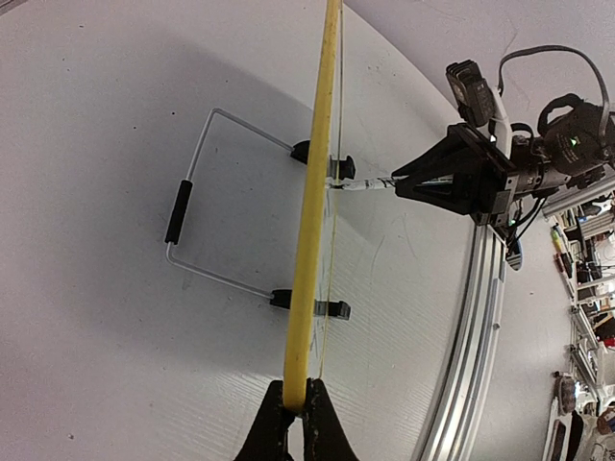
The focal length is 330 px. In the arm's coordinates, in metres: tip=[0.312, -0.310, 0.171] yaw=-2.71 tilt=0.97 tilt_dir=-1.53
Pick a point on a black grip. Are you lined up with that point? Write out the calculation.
Black grip: pixel (174, 230)
Going straight down, the gripper lands at: (195, 371)
Offset right in the image ≈ -0.029 m
Offset up in the image ≈ 0.110 m
Image right, in the arm's axes = (cos(yaw), sin(yaw)) = (cos(-2.71), sin(-2.71)) = (-0.908, -0.418)
Image up, in the arm's axes = (-sin(yaw), cos(yaw)) = (0.418, -0.908)
Move = offset right * image right + offset up * image up = -0.029 * (-0.908, -0.418) + 0.110 * (0.418, -0.908) = (0.072, -0.088) m
Target = tip + move = (0.312, -0.310) + (0.072, -0.088) = (0.384, -0.398) m
Length of the move = sqrt(0.072^2 + (-0.088)^2) = 0.114 m
Lined up (within 0.02 m)? 0.114 >= 0.02, so no
